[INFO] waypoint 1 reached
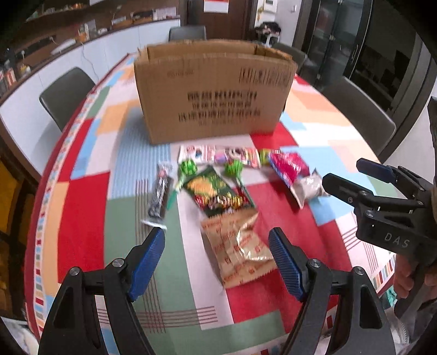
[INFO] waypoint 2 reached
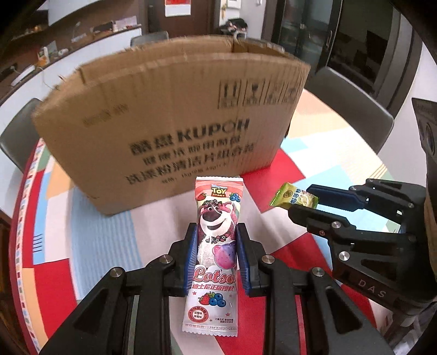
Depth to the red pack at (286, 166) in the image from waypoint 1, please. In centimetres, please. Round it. ~23 cm
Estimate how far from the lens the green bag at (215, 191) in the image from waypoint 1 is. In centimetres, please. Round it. ~22 cm
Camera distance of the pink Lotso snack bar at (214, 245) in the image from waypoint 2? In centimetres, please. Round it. ~11 cm
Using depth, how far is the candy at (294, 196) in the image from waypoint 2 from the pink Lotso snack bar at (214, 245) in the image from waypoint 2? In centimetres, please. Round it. ~7 cm
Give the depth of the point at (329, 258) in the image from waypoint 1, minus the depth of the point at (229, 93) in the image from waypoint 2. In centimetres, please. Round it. 5 cm
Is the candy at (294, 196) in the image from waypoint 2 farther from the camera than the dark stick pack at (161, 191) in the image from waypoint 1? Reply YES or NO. NO
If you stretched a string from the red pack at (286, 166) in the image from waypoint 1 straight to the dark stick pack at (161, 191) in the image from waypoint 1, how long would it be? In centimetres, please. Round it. ~18 cm
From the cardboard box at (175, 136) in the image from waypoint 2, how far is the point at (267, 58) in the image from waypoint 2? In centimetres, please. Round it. ~11 cm
